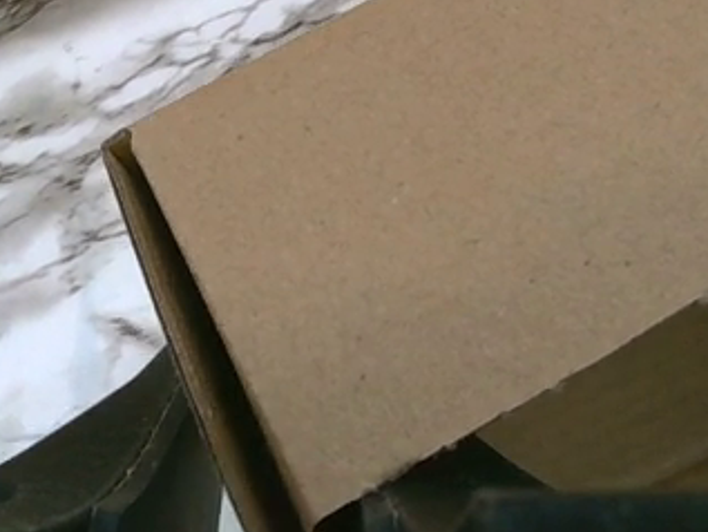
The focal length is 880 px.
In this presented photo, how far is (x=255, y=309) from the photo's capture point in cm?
9.3

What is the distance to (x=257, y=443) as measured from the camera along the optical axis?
9.3cm

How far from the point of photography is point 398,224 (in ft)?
0.308

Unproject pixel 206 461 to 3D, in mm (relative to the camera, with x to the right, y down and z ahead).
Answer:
(-14, 19, 84)

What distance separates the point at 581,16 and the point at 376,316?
4.4cm

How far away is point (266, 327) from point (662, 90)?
0.163 feet

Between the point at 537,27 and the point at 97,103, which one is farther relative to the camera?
the point at 97,103

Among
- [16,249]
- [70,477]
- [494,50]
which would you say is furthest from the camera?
[16,249]

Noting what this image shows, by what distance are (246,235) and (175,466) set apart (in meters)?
0.027

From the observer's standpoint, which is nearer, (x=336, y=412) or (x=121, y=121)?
(x=336, y=412)

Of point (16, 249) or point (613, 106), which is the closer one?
point (613, 106)

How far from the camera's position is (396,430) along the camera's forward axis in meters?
0.084

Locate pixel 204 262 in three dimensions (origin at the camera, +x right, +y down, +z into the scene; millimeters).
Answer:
(-17, 0, 97)

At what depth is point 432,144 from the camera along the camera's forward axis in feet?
0.322

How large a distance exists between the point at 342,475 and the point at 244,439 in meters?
0.016

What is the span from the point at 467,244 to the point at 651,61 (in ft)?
0.099

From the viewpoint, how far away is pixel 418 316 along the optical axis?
8.9cm

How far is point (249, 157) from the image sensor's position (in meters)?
0.102

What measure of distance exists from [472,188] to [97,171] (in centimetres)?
15.7

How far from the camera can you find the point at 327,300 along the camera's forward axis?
0.301ft

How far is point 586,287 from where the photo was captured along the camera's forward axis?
8.7 centimetres

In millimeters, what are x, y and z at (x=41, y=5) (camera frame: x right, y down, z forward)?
(-99, -82, 267)

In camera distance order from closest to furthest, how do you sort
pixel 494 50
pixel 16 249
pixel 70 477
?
1. pixel 70 477
2. pixel 494 50
3. pixel 16 249
